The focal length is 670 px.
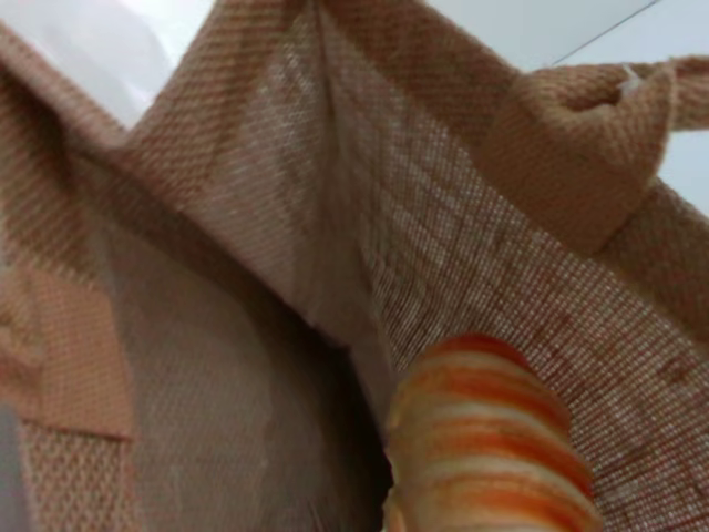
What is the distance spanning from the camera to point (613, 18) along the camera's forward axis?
2.350 feet

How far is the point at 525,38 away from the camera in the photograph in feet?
2.337
